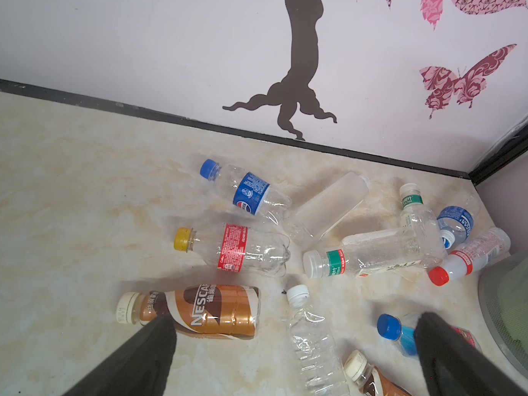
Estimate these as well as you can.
Q1. When shrinking the frame from the left edge only, which survives the crop longest, the yellow-capped bottle near (x=236, y=247) or the blue-capped bottle near (x=392, y=329)?
1. the blue-capped bottle
2. the yellow-capped bottle
A1. 1

Q2. With sorted(objs, key=lambda o: o.x), would the blue-capped bottle near (x=392, y=329) appear after or before a detection at the image's centre column?
1. before
2. after
A2. 2

